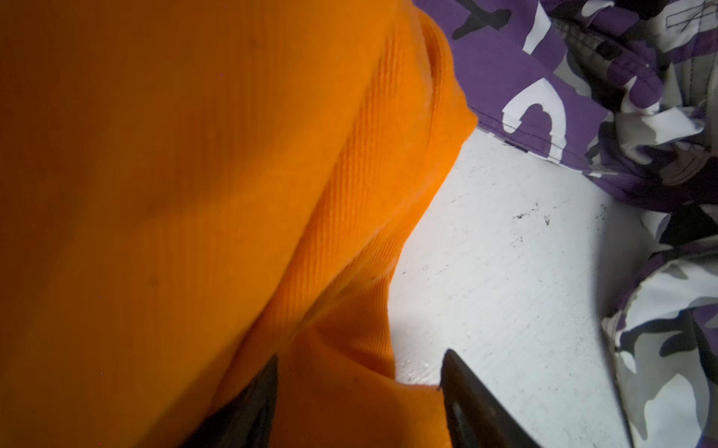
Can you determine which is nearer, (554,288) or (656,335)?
(554,288)

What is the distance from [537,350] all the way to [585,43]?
24.1cm

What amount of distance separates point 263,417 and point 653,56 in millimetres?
337

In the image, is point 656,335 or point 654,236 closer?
point 656,335

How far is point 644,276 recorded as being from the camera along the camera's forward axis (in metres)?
0.195

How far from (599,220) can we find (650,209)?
0.054 m

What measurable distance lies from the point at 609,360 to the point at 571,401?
5.1cm

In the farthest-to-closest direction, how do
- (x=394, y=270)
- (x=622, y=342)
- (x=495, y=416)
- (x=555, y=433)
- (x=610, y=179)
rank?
(x=610, y=179) > (x=622, y=342) > (x=555, y=433) > (x=394, y=270) > (x=495, y=416)

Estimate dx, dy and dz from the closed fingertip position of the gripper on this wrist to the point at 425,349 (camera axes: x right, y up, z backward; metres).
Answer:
(0.039, -0.020, -0.050)

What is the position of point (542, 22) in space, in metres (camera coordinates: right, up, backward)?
(0.137, 0.137, -0.186)

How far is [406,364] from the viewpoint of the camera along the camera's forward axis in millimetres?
140

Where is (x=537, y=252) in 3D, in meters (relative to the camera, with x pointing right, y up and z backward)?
(0.133, -0.023, -0.185)

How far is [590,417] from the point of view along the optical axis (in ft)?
0.586

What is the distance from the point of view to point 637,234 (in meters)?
0.228

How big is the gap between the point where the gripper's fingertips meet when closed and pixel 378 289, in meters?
0.044

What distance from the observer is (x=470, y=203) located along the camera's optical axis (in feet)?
0.560

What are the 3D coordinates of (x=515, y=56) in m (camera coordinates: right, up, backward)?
(0.110, 0.106, -0.175)

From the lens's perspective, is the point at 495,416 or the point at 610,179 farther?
the point at 610,179

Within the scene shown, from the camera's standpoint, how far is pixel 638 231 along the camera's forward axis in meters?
0.229

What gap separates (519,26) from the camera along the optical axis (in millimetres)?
181

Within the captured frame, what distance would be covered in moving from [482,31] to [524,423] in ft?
0.790

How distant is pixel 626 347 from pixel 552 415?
87 mm

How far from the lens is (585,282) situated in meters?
0.197

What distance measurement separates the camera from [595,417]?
0.591ft

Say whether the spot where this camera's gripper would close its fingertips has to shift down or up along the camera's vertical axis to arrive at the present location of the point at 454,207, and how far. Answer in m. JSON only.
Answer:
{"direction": "up", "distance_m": 0.058}

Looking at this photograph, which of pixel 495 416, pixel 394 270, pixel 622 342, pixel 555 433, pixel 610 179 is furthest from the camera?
pixel 610 179

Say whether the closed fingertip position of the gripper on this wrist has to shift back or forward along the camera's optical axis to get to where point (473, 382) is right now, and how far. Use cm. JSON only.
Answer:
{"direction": "back", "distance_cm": 2.0}
